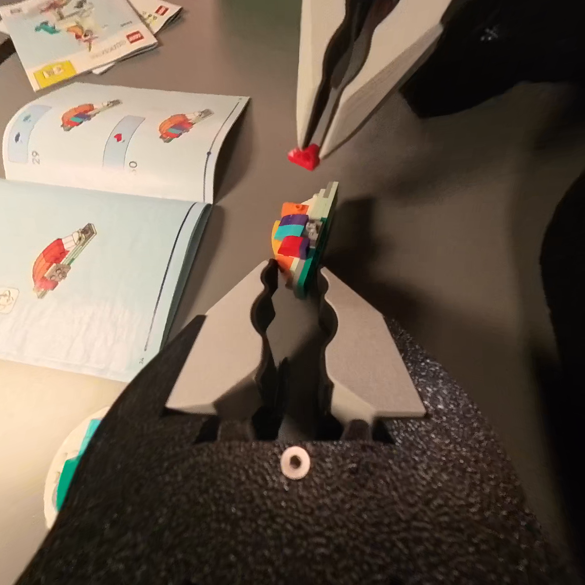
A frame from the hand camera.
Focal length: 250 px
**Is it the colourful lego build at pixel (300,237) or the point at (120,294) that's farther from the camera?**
the point at (120,294)

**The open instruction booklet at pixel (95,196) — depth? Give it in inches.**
approximately 7.0 inches

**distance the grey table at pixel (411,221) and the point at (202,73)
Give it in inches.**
approximately 9.6 inches

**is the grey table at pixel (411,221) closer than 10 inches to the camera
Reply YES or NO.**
YES

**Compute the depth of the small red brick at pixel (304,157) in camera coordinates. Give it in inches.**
approximately 5.1 inches

